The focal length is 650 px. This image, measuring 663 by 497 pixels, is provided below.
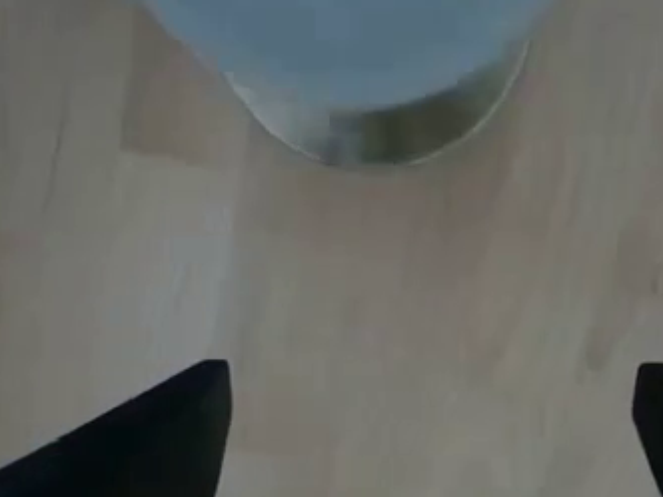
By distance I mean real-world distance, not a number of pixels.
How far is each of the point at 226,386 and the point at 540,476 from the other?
17.6 cm

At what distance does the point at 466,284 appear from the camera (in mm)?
231

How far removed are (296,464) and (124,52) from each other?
0.526 feet

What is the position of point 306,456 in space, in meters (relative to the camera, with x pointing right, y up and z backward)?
(-0.009, -0.079, -0.245)

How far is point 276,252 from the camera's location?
9.18 inches

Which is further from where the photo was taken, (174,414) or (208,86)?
(208,86)

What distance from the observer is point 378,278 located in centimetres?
23.3

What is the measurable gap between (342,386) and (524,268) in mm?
79

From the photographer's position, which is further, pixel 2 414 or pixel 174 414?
pixel 2 414

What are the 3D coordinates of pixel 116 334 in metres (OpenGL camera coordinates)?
(-0.079, -0.032, -0.243)

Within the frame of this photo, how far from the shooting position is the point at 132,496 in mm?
74

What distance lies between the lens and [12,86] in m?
0.230

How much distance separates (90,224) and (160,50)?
0.066 meters

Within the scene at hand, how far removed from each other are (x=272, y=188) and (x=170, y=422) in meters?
0.152

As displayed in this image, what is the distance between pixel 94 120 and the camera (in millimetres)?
230

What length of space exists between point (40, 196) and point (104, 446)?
0.184m

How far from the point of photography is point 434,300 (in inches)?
9.17

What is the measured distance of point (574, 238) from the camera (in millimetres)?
226

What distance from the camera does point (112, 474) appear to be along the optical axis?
70mm

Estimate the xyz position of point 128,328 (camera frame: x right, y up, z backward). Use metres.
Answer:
(-0.075, -0.030, -0.242)
